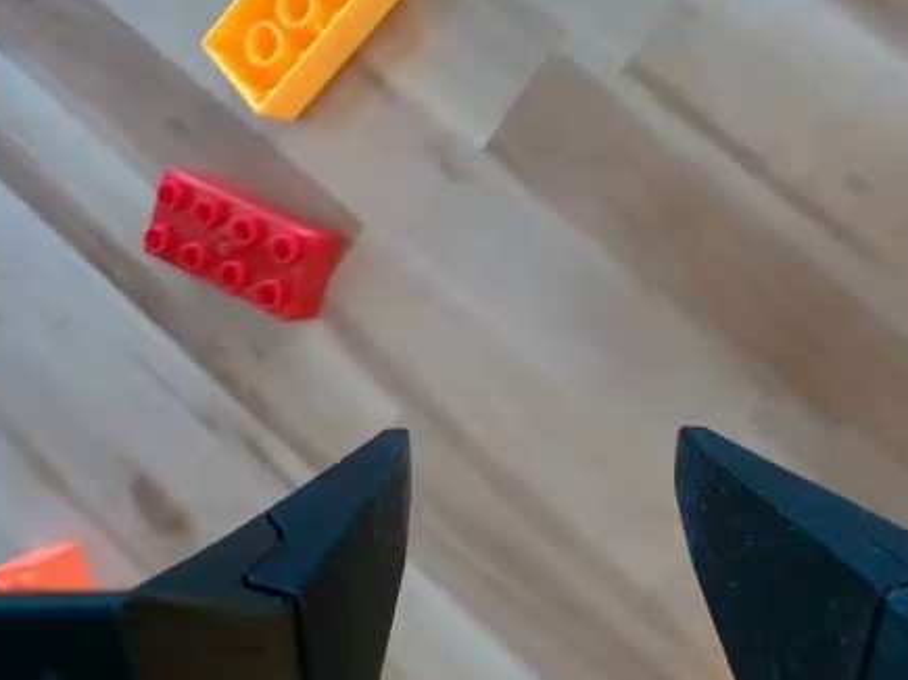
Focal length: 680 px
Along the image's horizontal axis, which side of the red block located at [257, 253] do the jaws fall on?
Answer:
Right.
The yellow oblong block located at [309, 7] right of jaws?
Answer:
No.
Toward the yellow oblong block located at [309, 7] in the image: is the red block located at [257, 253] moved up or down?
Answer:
Up.
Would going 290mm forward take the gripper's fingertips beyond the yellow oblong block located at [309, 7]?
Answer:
Yes.
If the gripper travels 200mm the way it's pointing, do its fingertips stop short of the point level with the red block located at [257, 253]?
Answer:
No.
